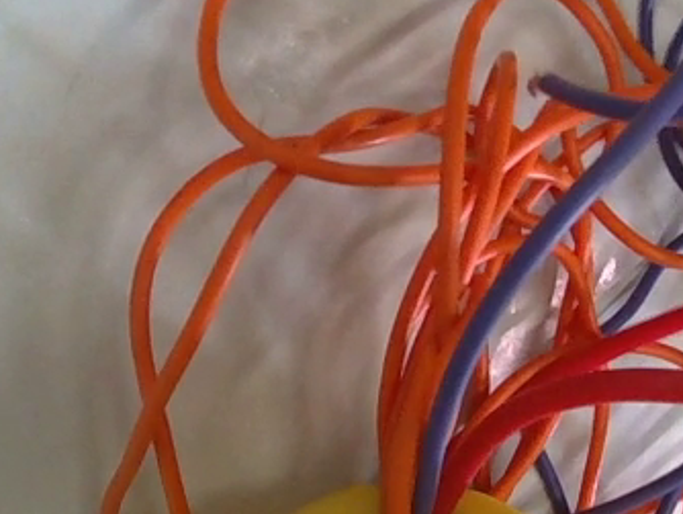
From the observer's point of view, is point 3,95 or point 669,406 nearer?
point 3,95

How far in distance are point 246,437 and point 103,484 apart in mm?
16

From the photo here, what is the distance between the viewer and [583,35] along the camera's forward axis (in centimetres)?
9.6

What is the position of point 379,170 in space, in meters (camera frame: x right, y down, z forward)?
(0.004, -0.009, 0.086)

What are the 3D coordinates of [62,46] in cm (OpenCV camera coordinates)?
(-2.7, -2.1, 8.0)

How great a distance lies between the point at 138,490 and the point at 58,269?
0.083 feet

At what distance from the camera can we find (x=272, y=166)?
0.287 feet

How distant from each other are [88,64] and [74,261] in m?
0.020

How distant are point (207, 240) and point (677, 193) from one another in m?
0.061

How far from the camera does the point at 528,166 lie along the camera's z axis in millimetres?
84

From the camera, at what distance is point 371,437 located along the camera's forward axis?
0.095 m

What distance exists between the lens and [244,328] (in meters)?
0.089

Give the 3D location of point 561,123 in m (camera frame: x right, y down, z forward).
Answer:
(0.024, -0.014, 0.084)

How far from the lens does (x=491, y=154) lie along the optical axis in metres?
0.083

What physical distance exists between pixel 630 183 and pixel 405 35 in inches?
1.39

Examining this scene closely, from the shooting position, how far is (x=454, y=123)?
0.267 ft

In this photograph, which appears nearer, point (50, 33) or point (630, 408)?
point (50, 33)

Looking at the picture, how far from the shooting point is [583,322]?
0.096 m

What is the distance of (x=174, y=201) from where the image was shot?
8.3 cm
